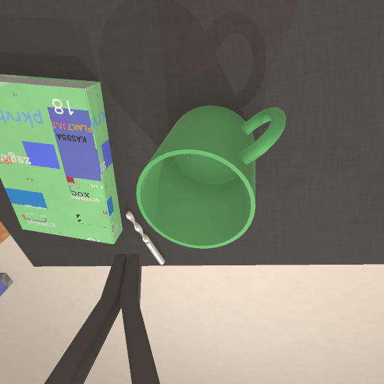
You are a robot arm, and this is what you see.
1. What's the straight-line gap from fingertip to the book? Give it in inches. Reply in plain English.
The book is 7.8 in away.
